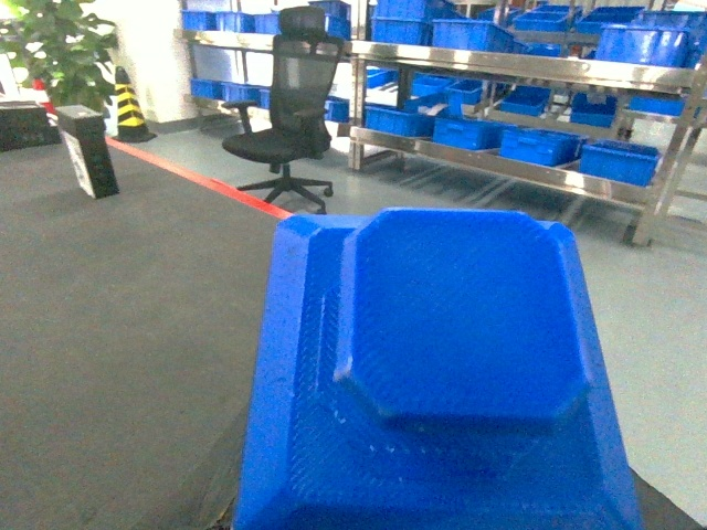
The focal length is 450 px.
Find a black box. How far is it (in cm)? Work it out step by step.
Pixel: (90, 149)
Opposite edges: (76, 105), (97, 198)
Size in the image = √((97 - 76)² + (198 - 105)²) = 95 px
Physical size ≈ 15.3 cm
Distance from the camera = focal length · physical size / size in the image = 450 · 15.3 / 95 = 72.5 cm
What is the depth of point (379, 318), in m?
0.061
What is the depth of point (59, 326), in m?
0.452
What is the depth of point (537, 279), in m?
0.064
